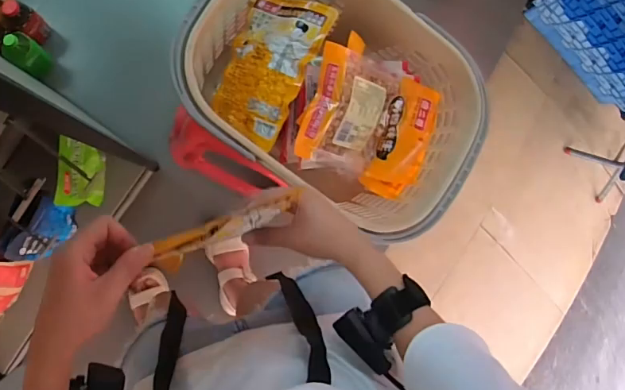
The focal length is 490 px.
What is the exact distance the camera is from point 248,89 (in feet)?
2.27

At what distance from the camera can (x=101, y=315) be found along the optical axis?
0.32 meters

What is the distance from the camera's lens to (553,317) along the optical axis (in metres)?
1.83

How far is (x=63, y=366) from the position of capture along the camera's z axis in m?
0.31

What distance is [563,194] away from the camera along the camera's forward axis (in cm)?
177.4

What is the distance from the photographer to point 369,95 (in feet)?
2.21

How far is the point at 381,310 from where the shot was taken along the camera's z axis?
436 mm

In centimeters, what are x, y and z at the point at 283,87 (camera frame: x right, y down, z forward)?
(-3.5, -14.6, 65.8)

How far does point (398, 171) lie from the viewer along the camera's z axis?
759 millimetres

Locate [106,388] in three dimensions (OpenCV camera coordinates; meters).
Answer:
(-0.166, 0.164, 0.360)

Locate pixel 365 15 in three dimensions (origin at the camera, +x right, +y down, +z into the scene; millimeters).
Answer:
(93, -271, 715)

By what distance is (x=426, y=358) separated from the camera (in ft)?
1.21
